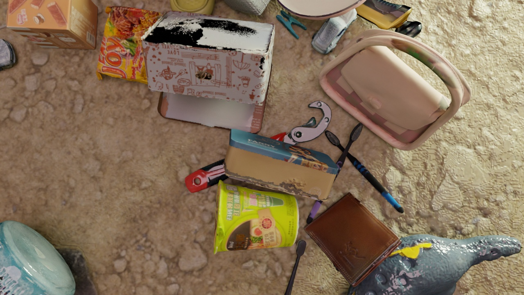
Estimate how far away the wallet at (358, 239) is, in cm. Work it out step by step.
Edges: (326, 209), (378, 266)
Actual span parallel to the image plane ≈ 11.9 cm
Span in pixels = √((378 − 326)² + (266 − 209)²) = 77 px
Focal length ≈ 380 px
Distance = focal length × actual span ÷ span in pixels = 380 × 11.9 ÷ 77 = 58.7 cm
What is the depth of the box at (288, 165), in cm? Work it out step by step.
Edges: (226, 151), (334, 181)
Actual span parallel to the image plane ≈ 17.1 cm
Span in pixels = √((334 − 226)² + (181 − 151)²) = 112 px
Distance = focal length × actual span ÷ span in pixels = 380 × 17.1 ÷ 112 = 58.0 cm
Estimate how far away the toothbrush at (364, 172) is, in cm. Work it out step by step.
Edges: (325, 131), (403, 212)
Actual span parallel to the image plane ≈ 18.8 cm
Span in pixels = √((403 − 325)² + (212 − 131)²) = 112 px
Distance = focal length × actual span ÷ span in pixels = 380 × 18.8 ÷ 112 = 63.8 cm
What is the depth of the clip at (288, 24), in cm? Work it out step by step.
Edges: (275, 16), (298, 37)
Actual span parallel to the image plane ≈ 5.3 cm
Span in pixels = √((298 − 275)² + (37 − 16)²) = 31 px
Distance = focal length × actual span ÷ span in pixels = 380 × 5.3 ÷ 31 = 65.0 cm
